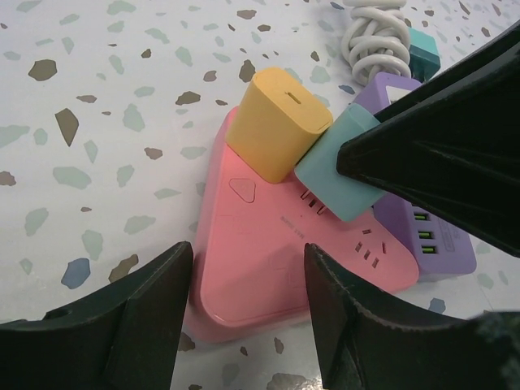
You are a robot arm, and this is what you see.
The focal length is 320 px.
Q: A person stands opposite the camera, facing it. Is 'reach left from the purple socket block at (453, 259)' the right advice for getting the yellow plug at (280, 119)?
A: no
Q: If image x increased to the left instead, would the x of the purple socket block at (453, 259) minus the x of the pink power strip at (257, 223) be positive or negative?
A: negative
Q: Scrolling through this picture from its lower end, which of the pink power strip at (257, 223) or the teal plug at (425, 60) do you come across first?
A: the pink power strip
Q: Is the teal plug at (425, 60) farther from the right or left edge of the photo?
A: left
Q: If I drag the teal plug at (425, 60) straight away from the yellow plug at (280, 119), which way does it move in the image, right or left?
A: right
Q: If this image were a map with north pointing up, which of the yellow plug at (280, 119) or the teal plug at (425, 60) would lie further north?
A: the teal plug
